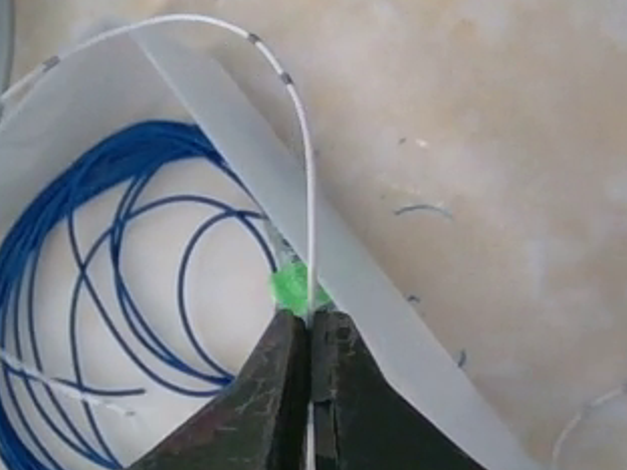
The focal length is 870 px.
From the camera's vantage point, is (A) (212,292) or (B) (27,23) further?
(B) (27,23)

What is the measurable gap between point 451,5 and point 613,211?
0.08 m

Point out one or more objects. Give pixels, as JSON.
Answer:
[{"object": "whitish cable", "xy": [151, 27]}]

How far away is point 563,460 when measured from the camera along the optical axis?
257 mm

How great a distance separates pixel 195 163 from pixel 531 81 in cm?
11.3

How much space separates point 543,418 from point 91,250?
16.0 cm

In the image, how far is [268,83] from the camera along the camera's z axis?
0.29m

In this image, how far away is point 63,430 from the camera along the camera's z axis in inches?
12.26

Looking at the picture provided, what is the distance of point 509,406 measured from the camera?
260 mm

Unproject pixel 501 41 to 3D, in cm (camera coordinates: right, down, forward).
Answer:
(5.7, -5.9, 26.1)

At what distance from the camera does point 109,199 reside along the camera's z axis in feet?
1.00

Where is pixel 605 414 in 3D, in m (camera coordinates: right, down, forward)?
(0.085, 0.052, 0.252)

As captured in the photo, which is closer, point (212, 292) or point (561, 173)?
point (561, 173)

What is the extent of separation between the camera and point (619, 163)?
0.820ft

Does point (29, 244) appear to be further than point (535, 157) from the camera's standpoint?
Yes

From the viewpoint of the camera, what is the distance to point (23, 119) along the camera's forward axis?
0.999 ft

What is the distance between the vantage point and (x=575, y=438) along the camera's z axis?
0.837ft

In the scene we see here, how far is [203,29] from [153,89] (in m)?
0.03
